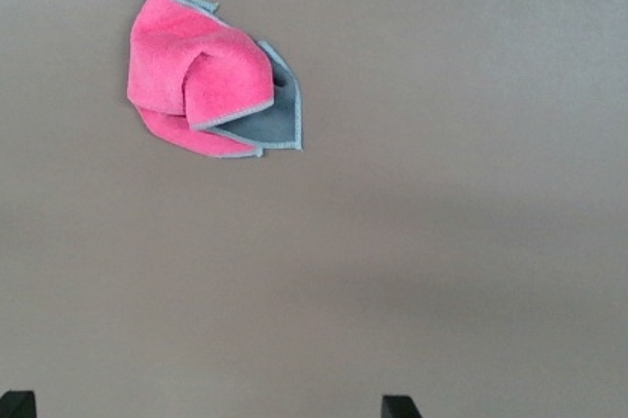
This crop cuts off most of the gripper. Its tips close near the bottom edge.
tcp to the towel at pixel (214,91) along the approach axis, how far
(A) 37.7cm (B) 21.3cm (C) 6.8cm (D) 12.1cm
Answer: A
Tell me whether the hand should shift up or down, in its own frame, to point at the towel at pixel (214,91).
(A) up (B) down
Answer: A
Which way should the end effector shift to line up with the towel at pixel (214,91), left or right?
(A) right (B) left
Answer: B
